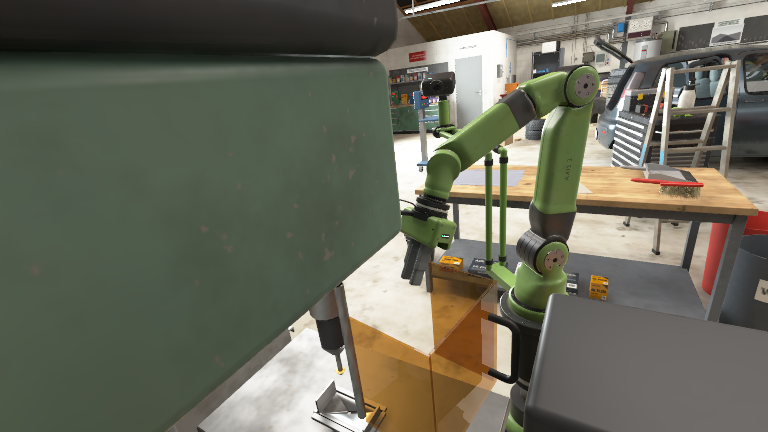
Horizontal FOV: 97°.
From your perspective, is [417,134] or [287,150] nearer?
[287,150]

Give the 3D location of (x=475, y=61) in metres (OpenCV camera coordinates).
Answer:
(2.590, -4.373, 9.598)

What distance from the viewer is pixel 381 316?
2.307 m

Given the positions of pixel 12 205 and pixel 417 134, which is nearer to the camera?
pixel 12 205

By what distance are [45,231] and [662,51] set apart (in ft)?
44.517

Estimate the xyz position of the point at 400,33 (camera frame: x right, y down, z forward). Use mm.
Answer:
(558, -6173, 11472)

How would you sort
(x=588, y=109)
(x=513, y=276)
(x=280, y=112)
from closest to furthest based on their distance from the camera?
(x=280, y=112)
(x=588, y=109)
(x=513, y=276)

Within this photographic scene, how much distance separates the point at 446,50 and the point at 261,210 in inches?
429.78

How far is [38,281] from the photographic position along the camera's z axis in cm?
16.2

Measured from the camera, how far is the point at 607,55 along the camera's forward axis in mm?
10655

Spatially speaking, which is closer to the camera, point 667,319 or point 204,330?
point 204,330

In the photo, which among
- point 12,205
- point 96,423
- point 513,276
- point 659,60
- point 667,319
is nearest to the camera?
point 12,205

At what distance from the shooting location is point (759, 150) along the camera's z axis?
3.969 m

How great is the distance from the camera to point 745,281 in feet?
5.547

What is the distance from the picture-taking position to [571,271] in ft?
7.495

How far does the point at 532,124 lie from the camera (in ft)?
24.184

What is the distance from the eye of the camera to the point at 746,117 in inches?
153.89

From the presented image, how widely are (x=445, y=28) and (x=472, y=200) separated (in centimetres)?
1217.1

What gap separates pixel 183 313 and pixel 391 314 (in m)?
2.186

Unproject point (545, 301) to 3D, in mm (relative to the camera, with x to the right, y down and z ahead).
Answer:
(340, 180, 714)

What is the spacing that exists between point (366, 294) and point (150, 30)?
98.02 inches

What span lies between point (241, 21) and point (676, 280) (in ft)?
8.807

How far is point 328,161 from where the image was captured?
0.334m
